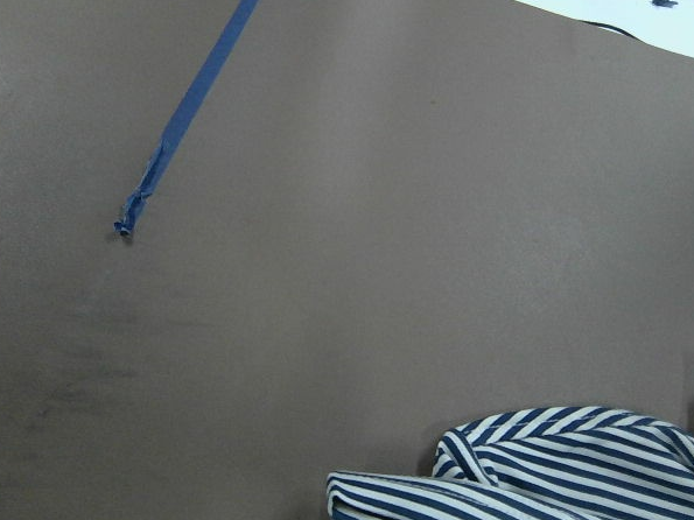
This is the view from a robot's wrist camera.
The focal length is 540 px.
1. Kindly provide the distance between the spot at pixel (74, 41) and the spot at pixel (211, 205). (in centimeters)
Approximately 12.8 cm
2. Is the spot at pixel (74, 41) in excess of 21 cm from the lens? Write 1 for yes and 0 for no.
1
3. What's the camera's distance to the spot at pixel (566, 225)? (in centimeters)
Approximately 28.4 cm
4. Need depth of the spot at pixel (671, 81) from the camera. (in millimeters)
Approximately 355 mm
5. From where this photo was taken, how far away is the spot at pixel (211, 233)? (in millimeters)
Approximately 250 mm
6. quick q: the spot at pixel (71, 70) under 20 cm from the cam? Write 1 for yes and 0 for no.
0
